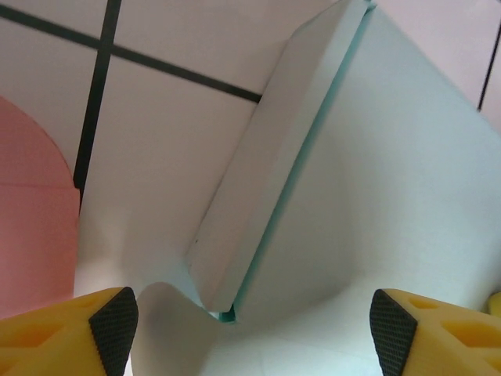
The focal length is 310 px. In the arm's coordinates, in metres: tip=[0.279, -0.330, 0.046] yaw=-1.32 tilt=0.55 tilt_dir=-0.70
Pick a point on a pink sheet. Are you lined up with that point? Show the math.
Pink sheet: at (31, 219)
Spot straight below the gripper: (253, 302)
Error right in the image ≈ -0.060 m
Error up in the image ≈ 0.025 m
Image right, in the arm's axes = (cos(yaw), sin(yaw)) = (cos(-1.32), sin(-1.32)) = (0.248, -0.969)
Image up, in the arm's axes = (-sin(yaw), cos(yaw)) = (0.969, 0.248)
Move = error right × image right + error up × image up = -0.060 × (0.248, -0.969) + 0.025 × (0.969, 0.248) = (0.009, 0.064) m
Goal = tip + move = (0.279, -0.330) + (0.009, 0.064) = (0.288, -0.266) m
Length of the move = √(0.009² + 0.064²) = 0.065 m
Lined up (within 0.02 m)? 0.065 ≥ 0.02, so no
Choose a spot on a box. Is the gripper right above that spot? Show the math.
Box: at (376, 196)
Spot straight below the gripper: (253, 302)
Error right in the image ≈ 0.043 m
Error up in the image ≈ 0.030 m
Image right, in the arm's axes = (cos(yaw), sin(yaw)) = (cos(-1.32), sin(-1.32)) = (0.248, -0.969)
Image up, in the arm's axes = (-sin(yaw), cos(yaw)) = (0.969, 0.248)
Move = error right × image right + error up × image up = 0.043 × (0.248, -0.969) + 0.030 × (0.969, 0.248) = (0.040, -0.034) m
Goal = tip + move = (0.279, -0.330) + (0.040, -0.034) = (0.319, -0.364) m
Length of the move = √(0.040² + (-0.034)²) = 0.052 m
Lined up (within 0.02 m)? 0.052 ≥ 0.02, so no
